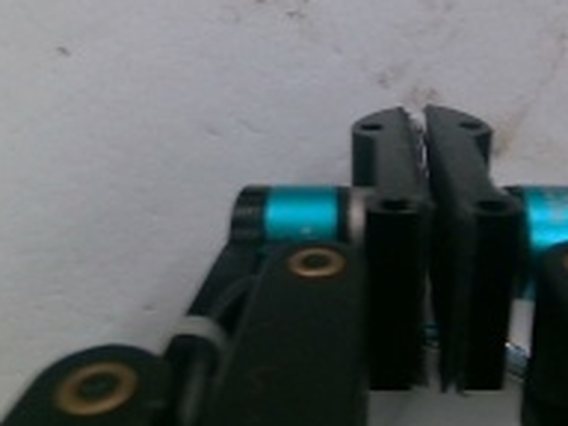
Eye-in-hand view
lens-to-point at (x=57, y=323) distance	0.113 metres
est. distance the point at (x=57, y=323) to the point at (x=107, y=22)	0.063 metres
closest to lens, the point at (x=495, y=291) or the point at (x=107, y=22)	the point at (x=495, y=291)
depth at the point at (x=377, y=63)	0.135 metres
distance from camera to the point at (x=323, y=247)	0.076 metres
spatial distance the point at (x=495, y=291) to the point at (x=383, y=244)	0.015 metres
estimated 3D distance, the point at (x=377, y=63) to the point at (x=323, y=247)	0.071 metres
the point at (x=105, y=258) depth	0.117 metres
